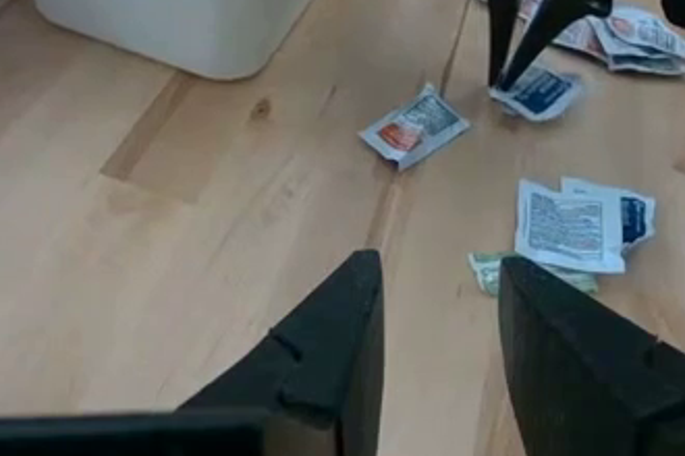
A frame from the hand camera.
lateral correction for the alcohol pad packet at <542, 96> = Right.
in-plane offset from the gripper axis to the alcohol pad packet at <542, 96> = Right: 81 mm, down: 42 mm.
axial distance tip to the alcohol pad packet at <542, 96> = 295 mm.
